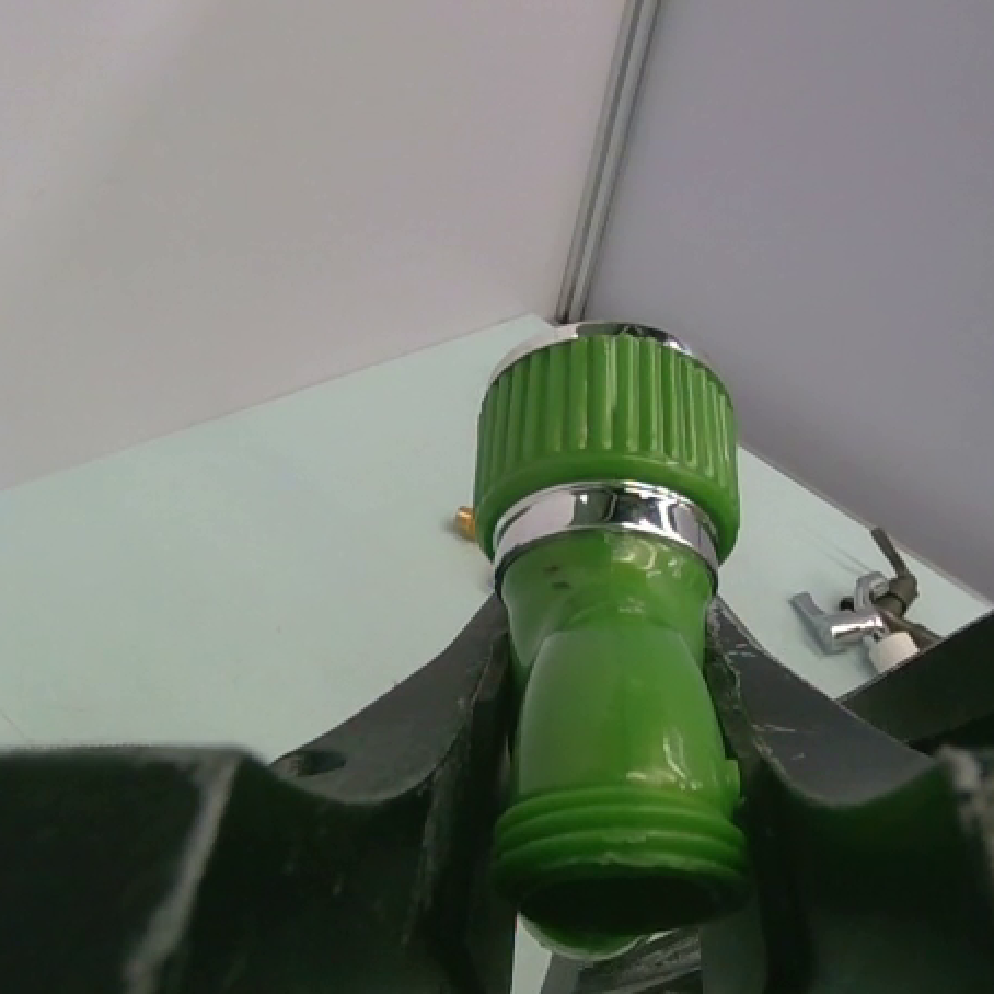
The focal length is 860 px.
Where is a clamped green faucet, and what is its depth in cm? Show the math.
Location: (607, 434)
Edges: (597, 326), (629, 936)
Span in the image = √((629 − 597)² + (936 − 326)²) = 611 px
True span ≈ 7.4 cm
Depth = focal length × true span ÷ span in the image = 860 × 7.4 ÷ 611 = 10.4 cm
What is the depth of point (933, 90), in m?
0.76
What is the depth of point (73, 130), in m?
0.53
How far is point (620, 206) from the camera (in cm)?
100.1
